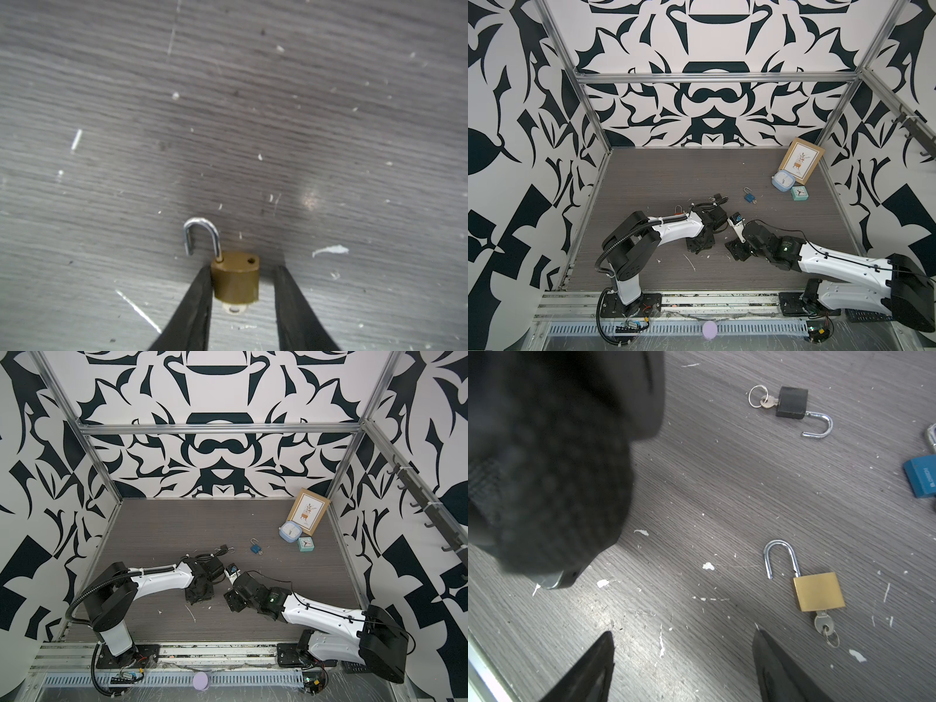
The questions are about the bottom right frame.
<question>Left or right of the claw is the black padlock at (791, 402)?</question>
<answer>The answer is right.</answer>
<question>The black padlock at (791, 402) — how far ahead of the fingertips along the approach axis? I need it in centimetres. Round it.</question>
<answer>Estimated 19 centimetres.</answer>
